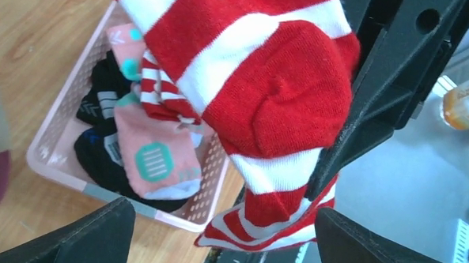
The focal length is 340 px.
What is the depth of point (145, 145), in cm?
43.3
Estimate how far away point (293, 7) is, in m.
0.117
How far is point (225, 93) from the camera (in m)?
0.114
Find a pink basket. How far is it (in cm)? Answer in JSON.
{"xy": [70, 178], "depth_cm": 35.0}
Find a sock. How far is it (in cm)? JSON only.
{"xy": [161, 165], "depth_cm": 43.5}
